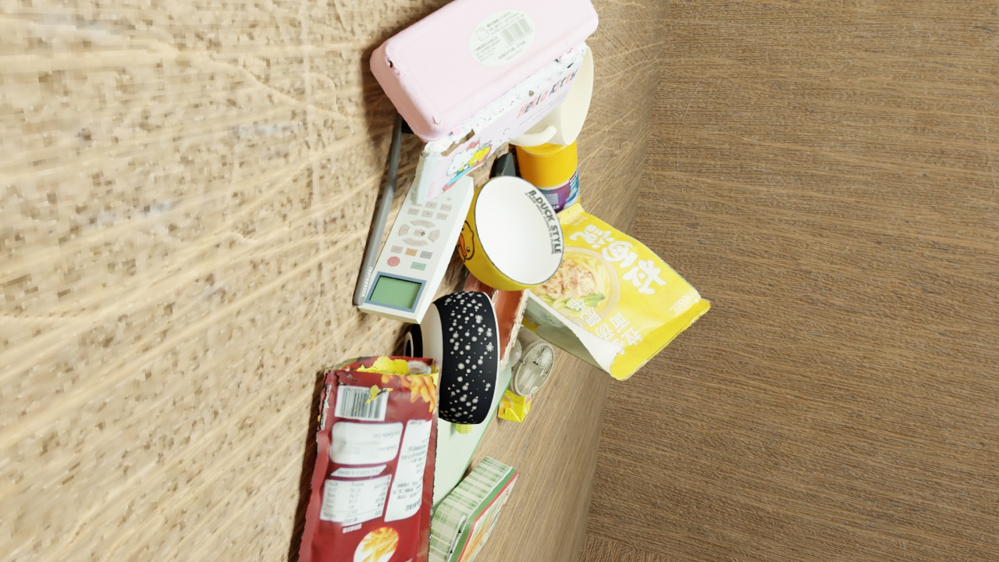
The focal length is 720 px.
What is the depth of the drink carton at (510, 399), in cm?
107.6
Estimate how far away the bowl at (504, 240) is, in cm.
73.8
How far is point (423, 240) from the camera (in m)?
0.567
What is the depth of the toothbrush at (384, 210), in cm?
54.4
